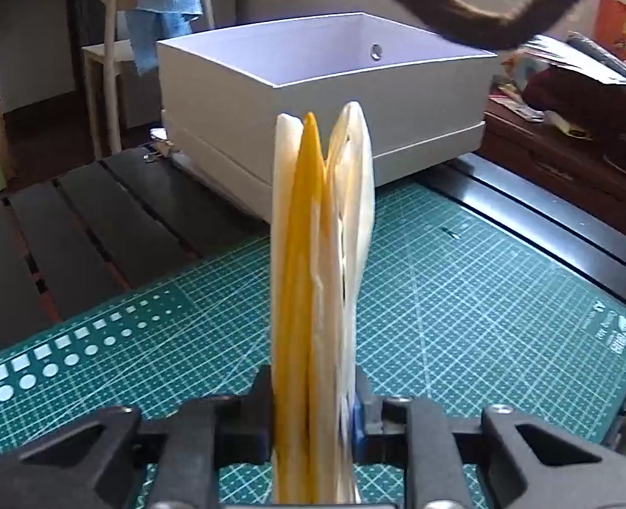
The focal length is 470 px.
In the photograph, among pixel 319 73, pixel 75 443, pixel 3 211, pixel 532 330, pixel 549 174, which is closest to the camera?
pixel 75 443

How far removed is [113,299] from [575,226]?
1.363ft

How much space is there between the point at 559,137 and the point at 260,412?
70.3cm

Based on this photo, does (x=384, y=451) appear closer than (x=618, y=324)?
Yes

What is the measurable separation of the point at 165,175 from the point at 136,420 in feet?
1.285

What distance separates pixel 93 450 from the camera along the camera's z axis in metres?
0.071

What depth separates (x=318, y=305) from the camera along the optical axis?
0.102m

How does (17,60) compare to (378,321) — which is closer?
(378,321)

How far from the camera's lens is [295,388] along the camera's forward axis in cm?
10.0

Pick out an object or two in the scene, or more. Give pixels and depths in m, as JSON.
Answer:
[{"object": "green cutting mat", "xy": [469, 314], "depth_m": 0.302}, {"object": "folded shopping bag", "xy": [323, 265], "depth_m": 0.103}, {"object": "white box", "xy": [326, 90], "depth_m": 0.314}, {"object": "table", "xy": [76, 226], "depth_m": 0.367}]

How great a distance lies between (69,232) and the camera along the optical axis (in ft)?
1.183

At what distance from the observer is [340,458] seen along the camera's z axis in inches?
3.90

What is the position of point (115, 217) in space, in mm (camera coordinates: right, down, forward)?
(-174, -33, 382)

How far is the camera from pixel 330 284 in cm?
10.3

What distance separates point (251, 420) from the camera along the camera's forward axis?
9.5 cm

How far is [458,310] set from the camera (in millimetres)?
305

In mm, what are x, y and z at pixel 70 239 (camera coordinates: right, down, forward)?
(-205, -14, 355)

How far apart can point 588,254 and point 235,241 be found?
31.2cm
